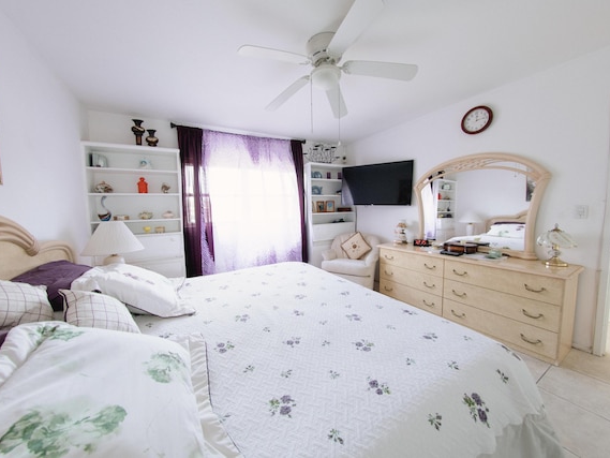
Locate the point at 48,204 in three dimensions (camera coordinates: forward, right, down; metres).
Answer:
(1.66, -1.87, -0.18)

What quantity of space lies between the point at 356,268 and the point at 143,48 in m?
3.02

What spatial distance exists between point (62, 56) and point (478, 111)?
11.9 ft

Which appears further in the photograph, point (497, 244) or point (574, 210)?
point (497, 244)

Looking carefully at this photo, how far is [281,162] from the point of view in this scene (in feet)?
11.8

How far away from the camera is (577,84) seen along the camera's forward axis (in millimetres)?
2003

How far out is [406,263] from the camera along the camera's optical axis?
2867 millimetres

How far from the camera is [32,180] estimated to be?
1.48 meters

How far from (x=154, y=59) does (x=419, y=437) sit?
8.41ft

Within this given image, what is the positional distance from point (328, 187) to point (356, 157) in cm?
67

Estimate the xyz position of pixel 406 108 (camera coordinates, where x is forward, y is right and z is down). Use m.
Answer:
(2.83, 1.17, -1.39)

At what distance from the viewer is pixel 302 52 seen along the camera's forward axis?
5.64 feet

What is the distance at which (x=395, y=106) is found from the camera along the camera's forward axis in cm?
275

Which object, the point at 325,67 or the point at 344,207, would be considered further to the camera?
the point at 344,207

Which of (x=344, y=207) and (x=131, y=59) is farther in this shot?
(x=344, y=207)

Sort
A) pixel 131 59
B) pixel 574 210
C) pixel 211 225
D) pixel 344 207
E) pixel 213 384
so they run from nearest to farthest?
pixel 213 384, pixel 131 59, pixel 574 210, pixel 211 225, pixel 344 207

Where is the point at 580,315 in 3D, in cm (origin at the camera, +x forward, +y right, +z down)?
(209, 228, 72)

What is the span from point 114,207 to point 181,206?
73 cm

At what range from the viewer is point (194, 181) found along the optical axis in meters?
2.94

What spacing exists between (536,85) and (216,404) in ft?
10.8

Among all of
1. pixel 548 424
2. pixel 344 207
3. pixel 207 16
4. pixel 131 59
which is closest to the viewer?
pixel 548 424

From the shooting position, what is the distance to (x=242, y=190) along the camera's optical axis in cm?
331

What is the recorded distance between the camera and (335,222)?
407 centimetres
